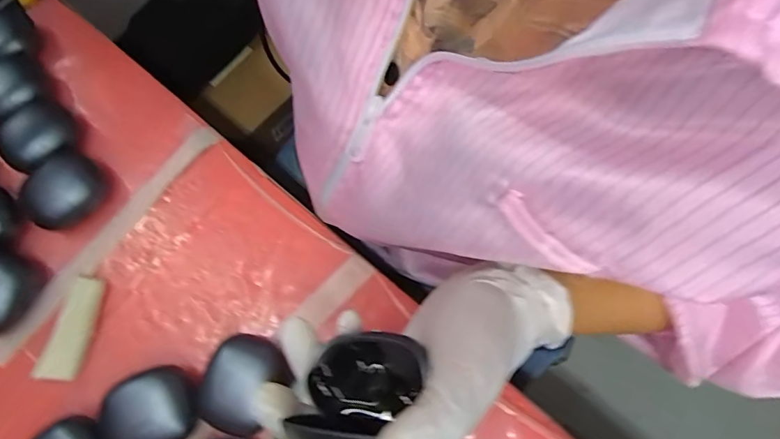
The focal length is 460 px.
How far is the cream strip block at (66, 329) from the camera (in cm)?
31.1
